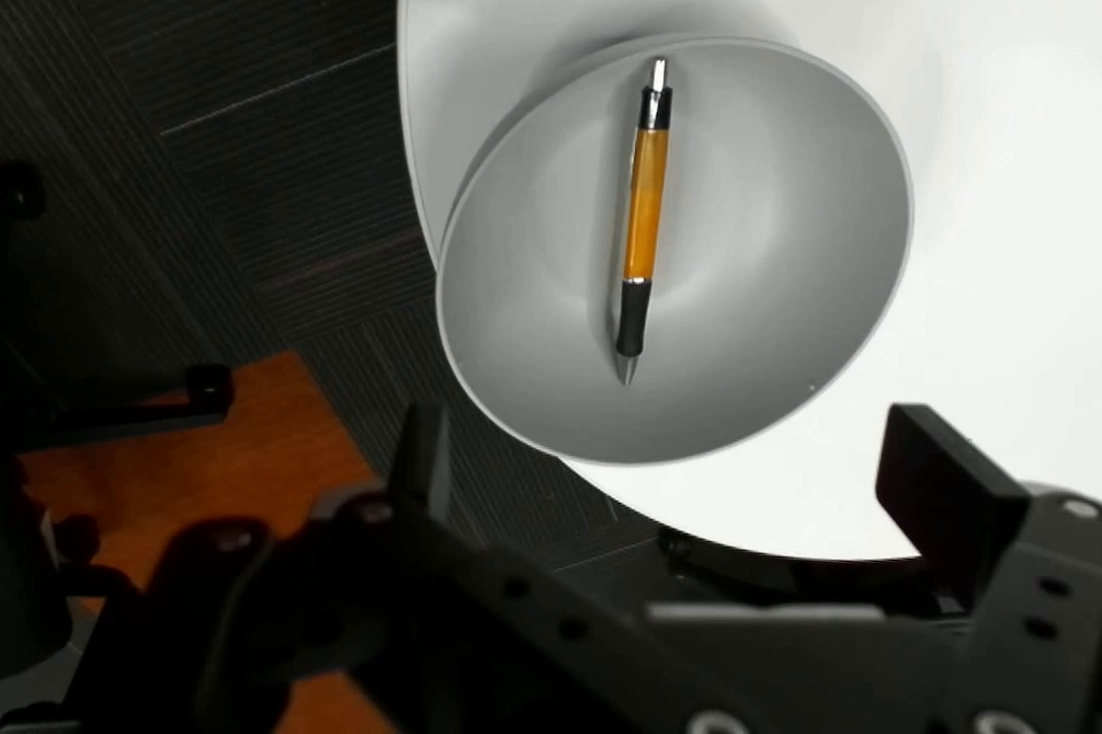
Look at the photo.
Which side edge, right or left, could the bowl at x=790, y=193 reach with the shorter sideways trip?
right

The bowl at x=790, y=193 gets reached by a sideways scan starting at the image centre if the scan goes which way, left or right?
right

